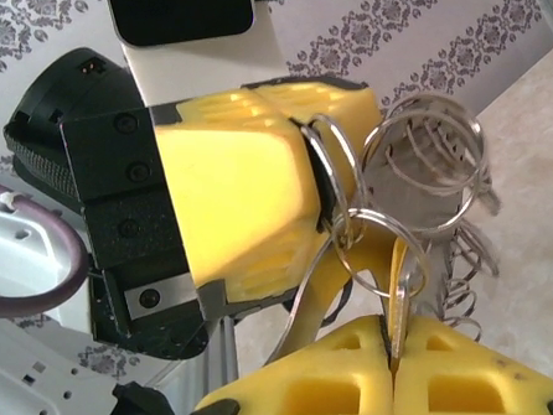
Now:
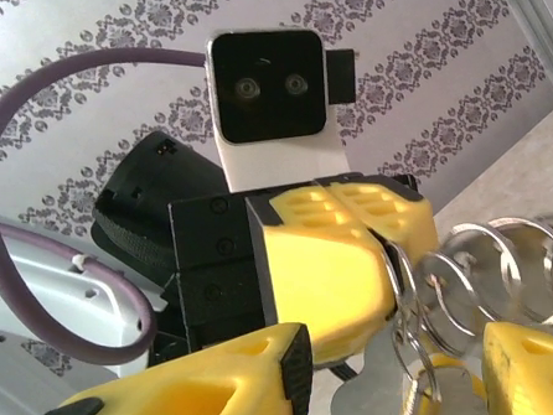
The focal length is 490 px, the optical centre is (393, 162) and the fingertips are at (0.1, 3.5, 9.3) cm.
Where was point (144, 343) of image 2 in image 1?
[71, 288]
